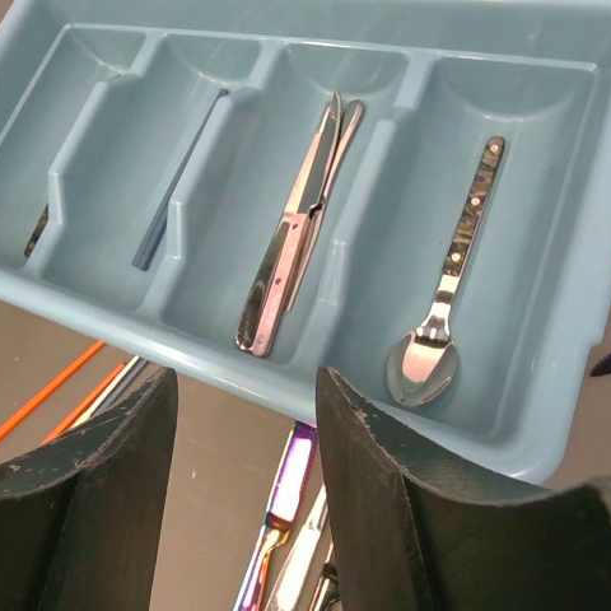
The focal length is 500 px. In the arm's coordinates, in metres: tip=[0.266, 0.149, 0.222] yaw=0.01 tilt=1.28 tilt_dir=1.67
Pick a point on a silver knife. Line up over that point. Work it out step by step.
Silver knife: at (267, 292)
Where the gripper would land: (341, 455)
Offset right in the image ≈ -0.045 m
Offset up in the image ≈ 0.118 m
Image right, in the arm's axes = (cos(yaw), sin(yaw)) = (cos(0.01), sin(0.01)) = (1.000, 0.010)
Image up, in the arm's axes = (-sin(yaw), cos(yaw)) = (-0.010, 1.000)
Move = offset right * image right + offset up * image up = -0.045 * (1.000, 0.010) + 0.118 * (-0.010, 1.000) = (-0.046, 0.118) m
New position = tip + move = (0.266, 0.149) + (-0.046, 0.118) = (0.220, 0.267) m
Length of the move = sqrt((-0.046)^2 + 0.118^2) = 0.127 m
Lined up already (within 0.02 m)? 0.127 >= 0.02, so no
